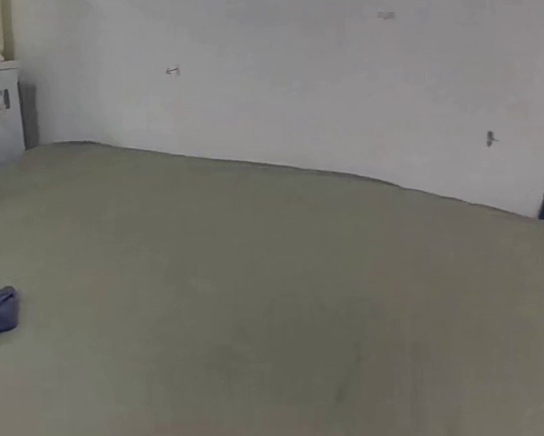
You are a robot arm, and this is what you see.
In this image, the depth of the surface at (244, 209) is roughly 73.4 centimetres.
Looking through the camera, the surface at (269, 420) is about 28.3 centimetres away.
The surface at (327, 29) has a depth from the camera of 102.7 centimetres.
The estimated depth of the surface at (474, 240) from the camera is 72.7 centimetres.
